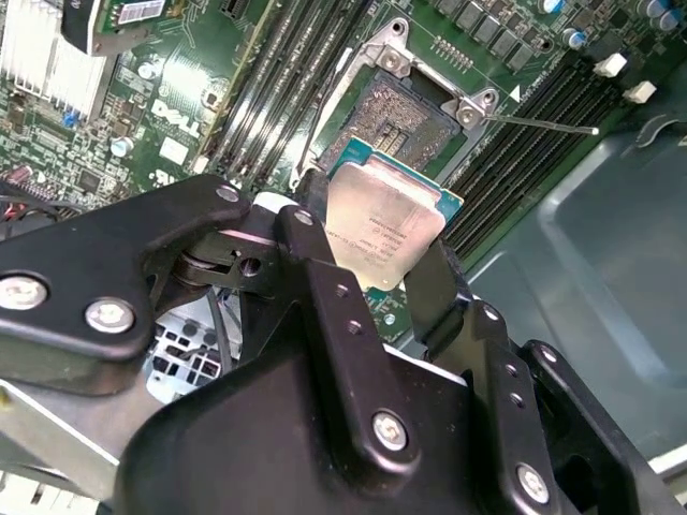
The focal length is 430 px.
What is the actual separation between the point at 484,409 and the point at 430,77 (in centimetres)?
16.6

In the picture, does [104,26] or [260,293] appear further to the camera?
[104,26]

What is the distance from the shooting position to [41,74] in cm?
20.5

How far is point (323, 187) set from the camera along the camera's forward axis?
13.7cm

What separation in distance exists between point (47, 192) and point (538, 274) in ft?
0.92

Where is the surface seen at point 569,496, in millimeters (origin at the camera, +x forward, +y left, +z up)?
(89, -48, -51)

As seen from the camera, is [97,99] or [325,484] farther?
[97,99]

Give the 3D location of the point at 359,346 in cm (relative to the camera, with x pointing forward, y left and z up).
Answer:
(7.5, -0.3, -1.6)

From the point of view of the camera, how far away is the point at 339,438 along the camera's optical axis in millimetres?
61

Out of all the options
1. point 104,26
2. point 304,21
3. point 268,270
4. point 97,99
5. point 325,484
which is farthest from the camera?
point 97,99

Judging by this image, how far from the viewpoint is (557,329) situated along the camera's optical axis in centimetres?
18.7

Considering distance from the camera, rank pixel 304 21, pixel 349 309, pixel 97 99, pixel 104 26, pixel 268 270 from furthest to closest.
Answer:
pixel 97 99, pixel 304 21, pixel 104 26, pixel 268 270, pixel 349 309

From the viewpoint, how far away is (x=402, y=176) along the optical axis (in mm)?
142

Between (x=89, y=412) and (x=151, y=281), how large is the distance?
0.03 metres

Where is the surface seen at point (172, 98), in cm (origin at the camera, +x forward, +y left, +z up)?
(21.7, 8.7, 8.1)

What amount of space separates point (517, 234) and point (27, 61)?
0.27 m

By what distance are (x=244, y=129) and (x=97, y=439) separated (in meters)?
0.19

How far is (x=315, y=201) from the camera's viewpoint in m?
0.13

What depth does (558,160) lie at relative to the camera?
8.79 inches

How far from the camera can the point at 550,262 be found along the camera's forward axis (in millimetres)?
213

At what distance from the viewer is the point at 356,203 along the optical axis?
0.14m

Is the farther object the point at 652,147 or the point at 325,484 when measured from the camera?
the point at 652,147

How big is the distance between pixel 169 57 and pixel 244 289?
156mm
